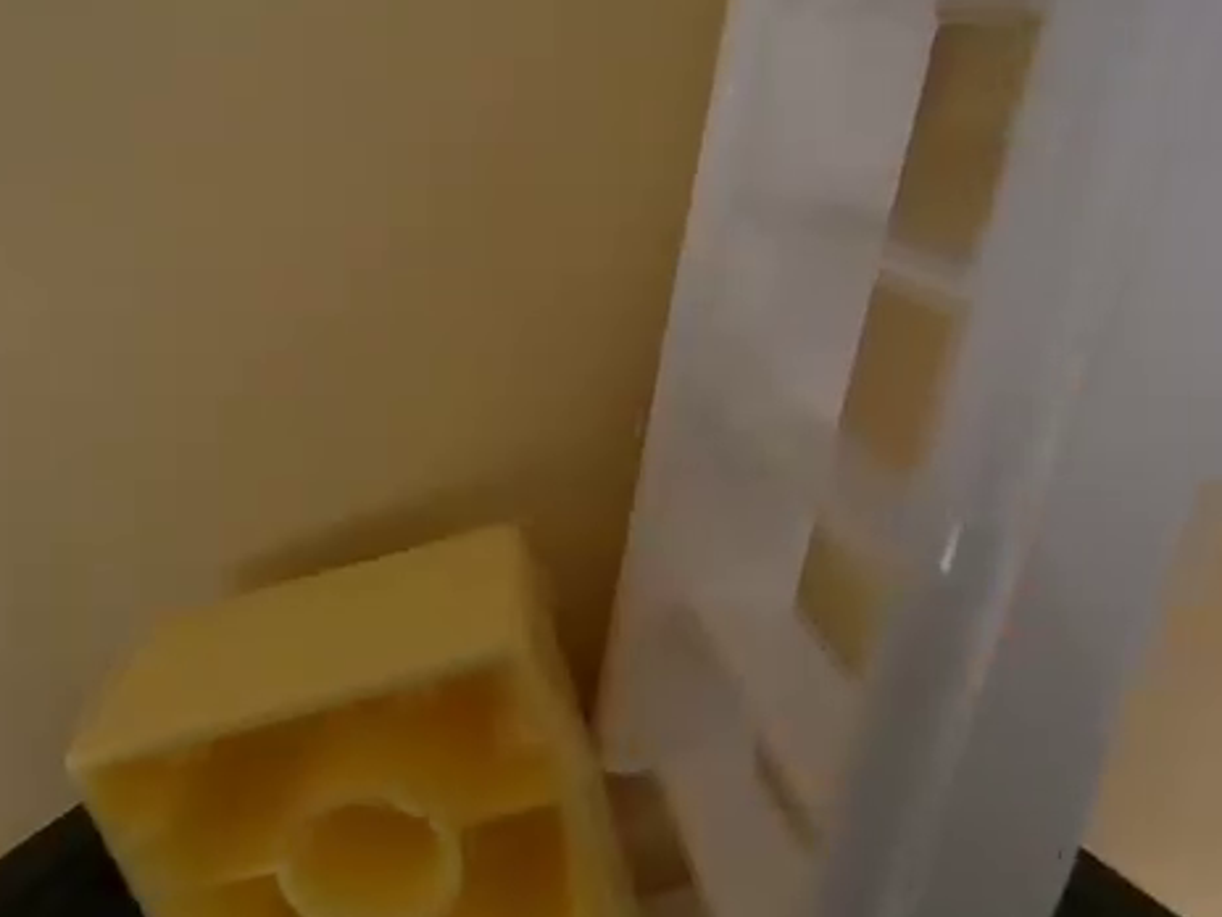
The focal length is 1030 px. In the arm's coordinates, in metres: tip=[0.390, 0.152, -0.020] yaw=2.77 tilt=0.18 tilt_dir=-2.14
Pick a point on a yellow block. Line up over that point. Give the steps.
Yellow block: pixel (377, 857)
Going straight down, the gripper lands at: (541, 820)
Offset right in the picture ≈ -0.012 m
Offset up in the picture ≈ 0.014 m (measured in the arm's xy plane; from this camera angle, the point appears below the landing spot)
Picture right, in the arm's axes = (cos(yaw), sin(yaw)) = (cos(2.77), sin(2.77)) = (-0.932, 0.363)
Picture up, in the arm's axes = (-sin(yaw), cos(yaw)) = (-0.363, -0.932)
Move = offset right × picture right + offset up × picture up = -0.012 × (-0.932, 0.363) + 0.014 × (-0.363, -0.932) = (0.006, -0.017) m
New position = tip + move = (0.390, 0.152) + (0.006, -0.017) = (0.396, 0.135) m
Length of the move = √(0.006² + (-0.017)²) = 0.018 m
Already lined up (within 0.02 m)? 0.018 < 0.02, so yes
